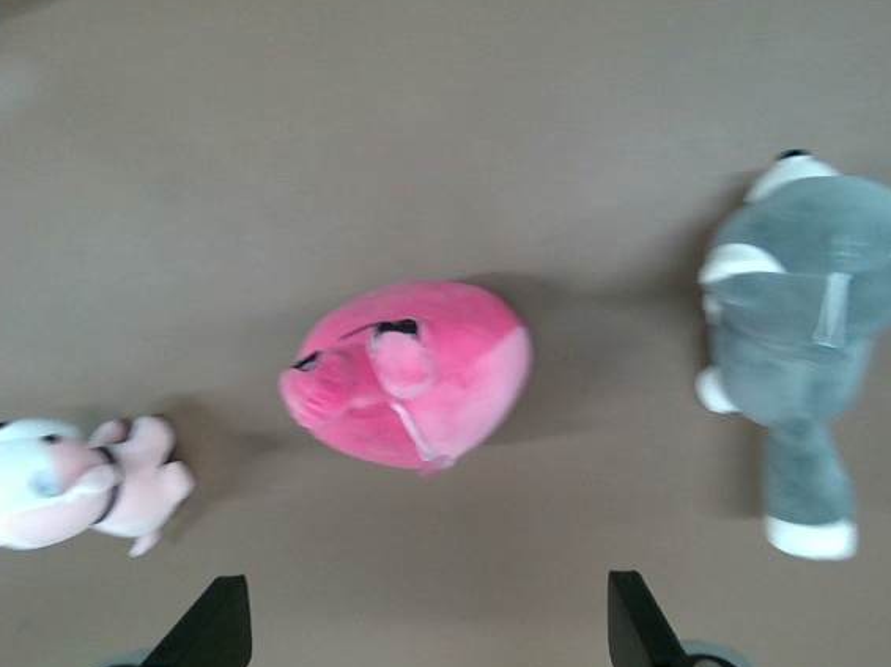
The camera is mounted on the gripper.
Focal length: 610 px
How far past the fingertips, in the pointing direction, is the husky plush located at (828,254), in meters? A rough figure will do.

About 0.18 meters along the axis.

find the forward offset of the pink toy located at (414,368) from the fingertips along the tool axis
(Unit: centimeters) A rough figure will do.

Estimated 21 centimeters.

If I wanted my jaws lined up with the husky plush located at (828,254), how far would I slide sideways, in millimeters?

Just about 209 millimeters right.

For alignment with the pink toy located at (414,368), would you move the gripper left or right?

Should be left.

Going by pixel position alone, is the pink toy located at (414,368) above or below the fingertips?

In the picture, the pink toy located at (414,368) is above the fingertips.

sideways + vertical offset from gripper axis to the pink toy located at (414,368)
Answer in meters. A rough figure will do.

It's 0.02 meters left and 0.03 meters up in the gripper's frame.

